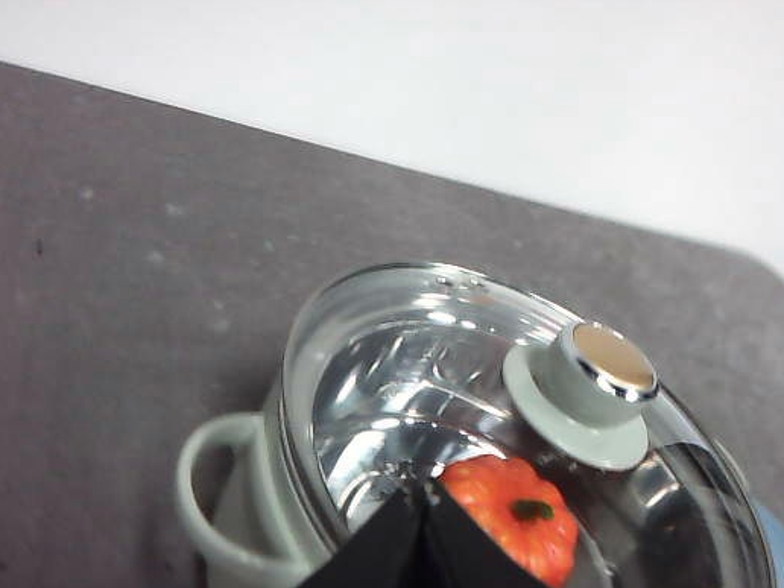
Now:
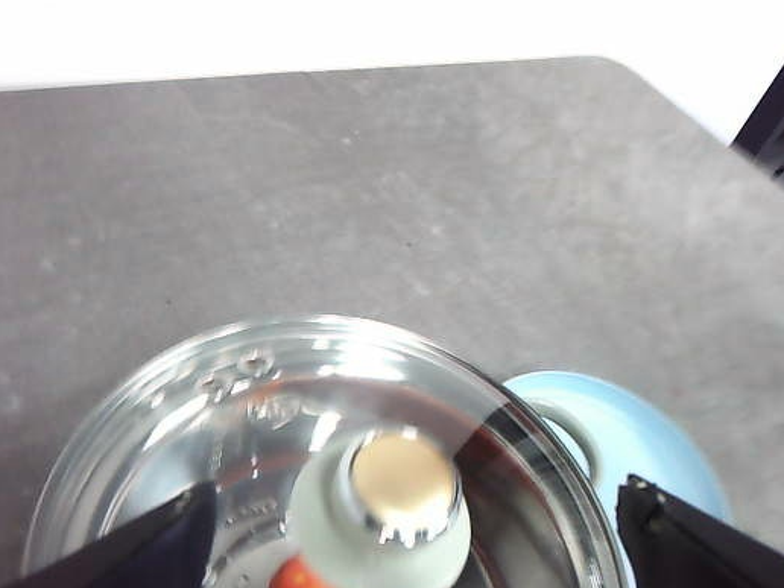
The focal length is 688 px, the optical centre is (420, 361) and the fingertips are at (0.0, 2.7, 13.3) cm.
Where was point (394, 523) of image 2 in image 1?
[605, 376]
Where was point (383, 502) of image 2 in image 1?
[596, 363]
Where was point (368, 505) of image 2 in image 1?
[585, 358]
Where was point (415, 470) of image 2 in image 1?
[621, 354]
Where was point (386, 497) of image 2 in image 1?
[599, 360]
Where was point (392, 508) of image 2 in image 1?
[602, 369]
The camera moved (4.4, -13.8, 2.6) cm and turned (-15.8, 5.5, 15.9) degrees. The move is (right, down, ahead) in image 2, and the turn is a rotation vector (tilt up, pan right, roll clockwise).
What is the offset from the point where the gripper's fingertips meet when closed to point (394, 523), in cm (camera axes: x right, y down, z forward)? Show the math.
Match in image 1: (605, 376)
Lens distortion: small
Without the rotation = (605, 376) rotated by (15.8, -5.5, -15.9) degrees = (513, 142)
Disparity in y = 142 - 523 = -381 px
Pixels from centre = 142 - 361 = -219 px
Depth = (focal length * move down - pixels from centre * move ahead) / disparity = (688 * (-13.8) - (-219) * 2.6) / (-381) = (-9494.4 - (-569.4)) / (-381) = -8925 / (-381) = 23.4 cm
Right of the camera = (x - centre x) * depth / focal length = (394 - 420) * 23.4 / 688 = -0.9 cm
Down from the camera = (y - centre y) * depth / focal length = (523 - 361) * 23.4 / 688 = 5.5 cm
Offset = (right, down, depth) - fingertips = (-0.9, 5.5, 23.4) - (0.0, 2.7, 13.3) = (-0.9, 2.8, 10.1) cm
Between the fingers? no
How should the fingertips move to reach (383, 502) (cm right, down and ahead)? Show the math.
Match in image 1: (596, 363)
Lens distortion: small
Without the rotation = (596, 363) rotated by (15.8, -5.5, -15.9) degrees = (501, 131)
Disparity in y = 131 - 502 = -371 px
Pixels from centre = 131 - 361 = -230 px
Depth = (focal length * move down - pixels from centre * move ahead) / disparity = (688 * (-13.8) - (-230) * 2.6) / (-371) = (-9494.4 - (-598)) / (-371) = -8896.4 / (-371) = 24.0 cm
Right of the camera = (x - centre x) * depth / focal length = (383 - 420) * 24.0 / 688 = -1.3 cm
Down from the camera = (y - centre y) * depth / focal length = (502 - 361) * 24.0 / 688 = 4.9 cm
Offset = (right, down, depth) - fingertips = (-1.3, 4.9, 24.0) - (0.0, 2.7, 13.3) = (-1.3, 2.2, 10.7) cm
Between the fingers? no
